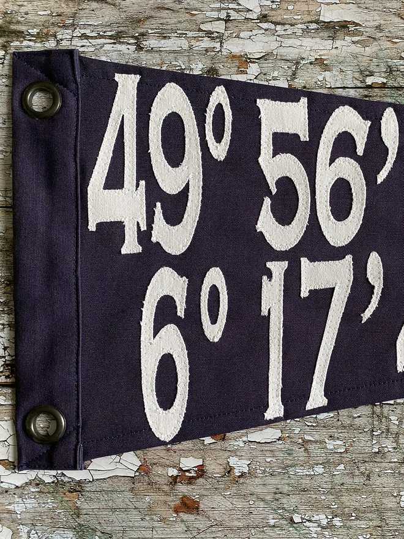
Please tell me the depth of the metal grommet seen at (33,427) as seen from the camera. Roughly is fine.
Around 39 cm.
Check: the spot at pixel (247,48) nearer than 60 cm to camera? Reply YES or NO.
YES.
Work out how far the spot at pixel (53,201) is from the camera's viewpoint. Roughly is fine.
Around 38 cm.
